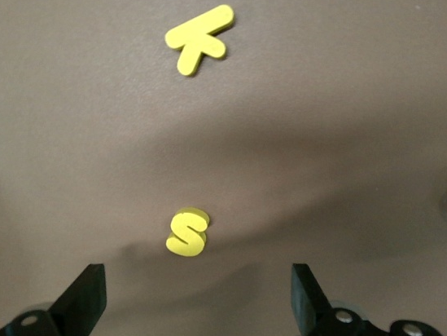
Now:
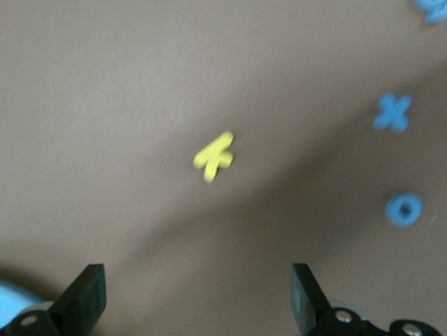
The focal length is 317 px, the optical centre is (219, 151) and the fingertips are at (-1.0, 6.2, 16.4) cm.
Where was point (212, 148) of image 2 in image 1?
[196, 27]
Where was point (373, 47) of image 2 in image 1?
out of view
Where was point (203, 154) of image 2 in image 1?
[180, 32]
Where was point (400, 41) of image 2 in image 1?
out of view
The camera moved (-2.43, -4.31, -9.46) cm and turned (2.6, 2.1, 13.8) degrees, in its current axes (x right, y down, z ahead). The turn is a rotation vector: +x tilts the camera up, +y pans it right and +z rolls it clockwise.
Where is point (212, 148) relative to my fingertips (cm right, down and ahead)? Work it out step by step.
Same point in image 1: (196, 27)
Lens distortion: small
With the camera's turn undone = (196, 27) rotated by (-2.6, -2.1, -13.8) degrees = (158, 53)
Disparity in y = 53 - 148 = -95 px
Pixels from centre = 53 - 151 = -98 px
Depth = (focal length · move down - pixels from centre · move ahead) / disparity = (317 · (-4.31) - (-98) · (-9.46)) / (-95) = (-1366.27 - 927.08) / (-95) = -2293.35 / (-95) = 24.1 cm
Right of the camera = (x - centre x) · depth / focal length = (212 - 219) · 24.1 / 317 = -0.5 cm
Down from the camera = (y - centre y) · depth / focal length = (148 - 151) · 24.1 / 317 = -0.2 cm
From the fingertips = (right, down, depth) - fingertips = (-0.5, -0.2, 24.1) - (-1.0, 6.2, 16.4) = (0.5, -6.4, 7.7) cm
Is that point where the fingertips would close? no
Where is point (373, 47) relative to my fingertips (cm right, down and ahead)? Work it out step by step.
Same point in image 1: out of view, so can't triangulate
Depth ≈ 24.0 cm
Right of the camera = (x - centre x) · depth / focal length = (373 - 219) · 24.0 / 317 = 11.7 cm
Down from the camera = (y - centre y) · depth / focal length = (47 - 151) · 24.0 / 317 = -7.9 cm
From the fingertips = (right, down, depth) - fingertips = (11.7, -7.9, 24.0) - (-1.0, 6.2, 16.4) = (12.7, -14.1, 7.6) cm
Is that point where the fingertips would close? no
